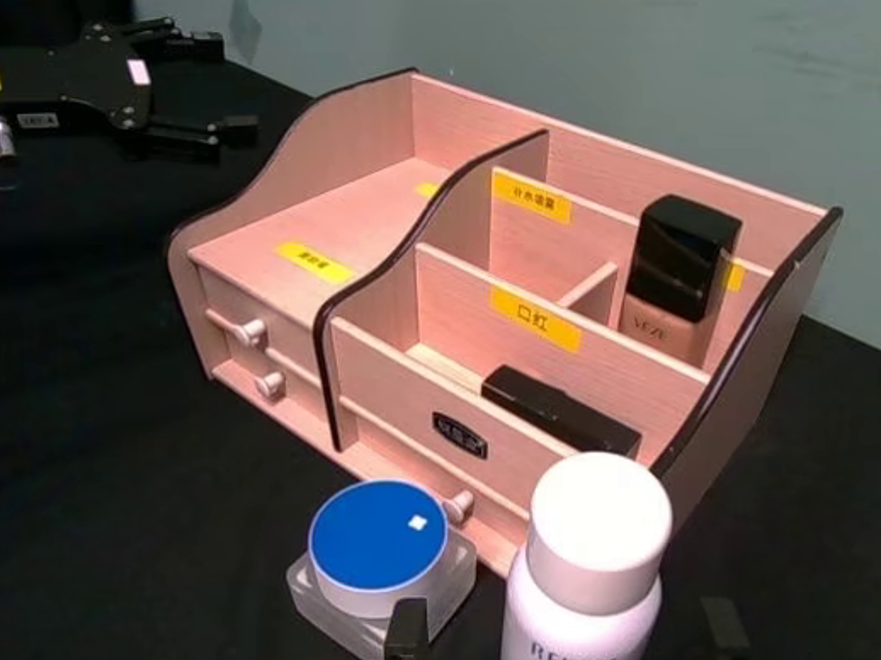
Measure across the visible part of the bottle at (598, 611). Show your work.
True size ≈ 3.9 cm
Endpoints: (508, 597), (654, 620)
Apparent size = √((654 - 508)² + (620 - 597)²) = 148 px
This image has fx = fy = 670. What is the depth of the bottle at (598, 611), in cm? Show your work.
Distance = focal length × true size / apparent size = 670 × 3.9 / 148 = 17.7 cm
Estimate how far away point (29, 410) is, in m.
0.367
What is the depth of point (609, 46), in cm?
50.3
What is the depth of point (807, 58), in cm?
42.2
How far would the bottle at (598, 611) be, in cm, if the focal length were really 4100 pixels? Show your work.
Distance = focal length × true size / apparent size = 4100 × 3.9 / 148 = 108.0 cm
